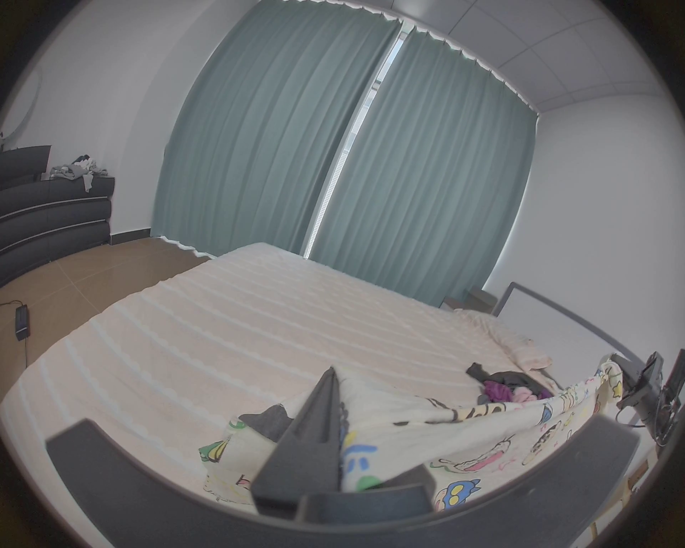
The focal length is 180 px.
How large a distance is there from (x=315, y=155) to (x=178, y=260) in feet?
4.669

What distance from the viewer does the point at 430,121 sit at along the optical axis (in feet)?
3.760

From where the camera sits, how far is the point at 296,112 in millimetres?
1108

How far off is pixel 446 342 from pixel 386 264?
0.870 metres

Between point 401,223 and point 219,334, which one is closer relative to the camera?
point 219,334

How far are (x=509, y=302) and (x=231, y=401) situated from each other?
1.885 m

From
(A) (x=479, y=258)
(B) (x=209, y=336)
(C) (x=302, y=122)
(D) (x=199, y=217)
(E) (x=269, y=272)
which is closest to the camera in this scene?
(B) (x=209, y=336)

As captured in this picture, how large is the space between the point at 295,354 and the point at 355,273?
1.183 metres

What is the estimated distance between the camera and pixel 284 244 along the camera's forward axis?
56.01 inches

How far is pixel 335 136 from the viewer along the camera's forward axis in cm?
117.9

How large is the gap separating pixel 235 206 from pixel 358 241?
104.8 cm

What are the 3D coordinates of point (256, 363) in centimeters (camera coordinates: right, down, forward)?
(-16.6, 17.8, 32.2)

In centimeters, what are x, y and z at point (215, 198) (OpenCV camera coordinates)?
(-104.8, -62.7, 129.8)

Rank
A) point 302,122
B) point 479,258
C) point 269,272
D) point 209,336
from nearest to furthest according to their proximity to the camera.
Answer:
point 209,336, point 269,272, point 302,122, point 479,258

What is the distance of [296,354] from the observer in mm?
393

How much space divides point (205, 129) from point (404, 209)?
6.000 ft

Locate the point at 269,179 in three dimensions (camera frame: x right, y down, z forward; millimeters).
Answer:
(-547, -718, 1268)

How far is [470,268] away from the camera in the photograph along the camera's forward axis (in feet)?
5.202

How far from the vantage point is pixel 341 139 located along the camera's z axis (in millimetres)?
1175

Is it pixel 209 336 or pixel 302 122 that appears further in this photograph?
pixel 302 122

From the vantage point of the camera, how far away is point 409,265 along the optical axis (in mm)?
1526

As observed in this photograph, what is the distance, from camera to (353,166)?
1268mm

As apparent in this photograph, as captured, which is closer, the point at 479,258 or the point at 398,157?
the point at 398,157
